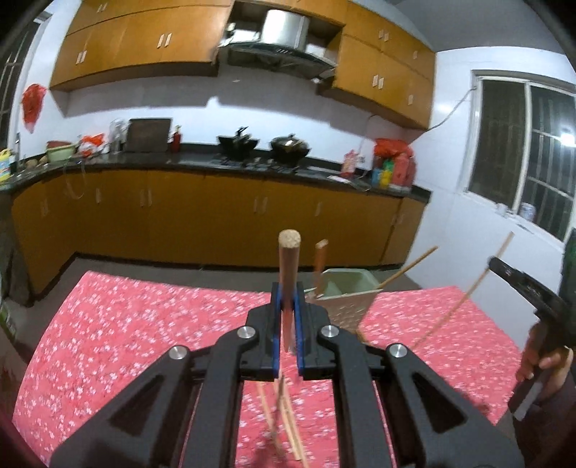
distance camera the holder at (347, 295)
30.9 centimeters
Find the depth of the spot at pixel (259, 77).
153.4 centimeters
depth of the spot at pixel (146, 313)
34.8 centimeters
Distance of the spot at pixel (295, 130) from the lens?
180.5 centimeters
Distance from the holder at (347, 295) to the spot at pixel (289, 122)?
181.0 centimeters
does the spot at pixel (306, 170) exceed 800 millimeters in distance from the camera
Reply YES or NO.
YES
